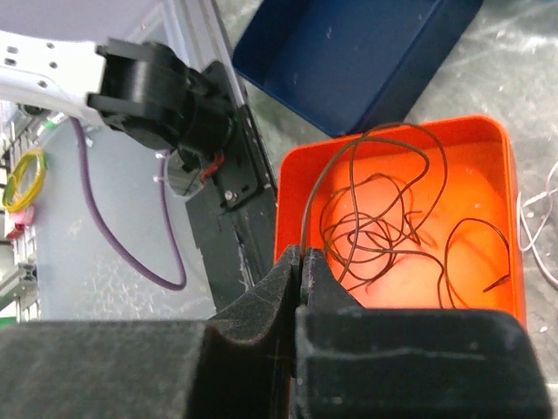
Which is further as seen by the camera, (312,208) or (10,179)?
(10,179)

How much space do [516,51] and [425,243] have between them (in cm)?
17.3

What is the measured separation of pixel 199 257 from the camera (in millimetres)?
458

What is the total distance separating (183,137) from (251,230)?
121mm

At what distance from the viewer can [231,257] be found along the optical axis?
42.6 centimetres

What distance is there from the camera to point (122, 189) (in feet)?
1.900

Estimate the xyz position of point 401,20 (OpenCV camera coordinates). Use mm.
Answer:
(117, -181, 350)

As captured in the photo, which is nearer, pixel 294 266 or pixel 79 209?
pixel 294 266

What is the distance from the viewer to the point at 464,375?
0.029m

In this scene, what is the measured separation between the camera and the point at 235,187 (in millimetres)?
435

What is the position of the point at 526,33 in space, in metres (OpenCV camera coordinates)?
(0.199, -0.142, 0.282)

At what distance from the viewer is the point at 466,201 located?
288 millimetres

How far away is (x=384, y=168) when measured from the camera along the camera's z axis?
33.6 cm

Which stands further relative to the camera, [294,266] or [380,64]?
[380,64]

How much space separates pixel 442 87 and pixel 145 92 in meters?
0.263

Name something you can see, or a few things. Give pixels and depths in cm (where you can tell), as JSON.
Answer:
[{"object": "thin black cable", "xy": [303, 223]}, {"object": "navy box", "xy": [355, 52], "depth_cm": 37.7}]

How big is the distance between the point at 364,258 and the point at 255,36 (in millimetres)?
263

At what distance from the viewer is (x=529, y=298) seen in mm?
253
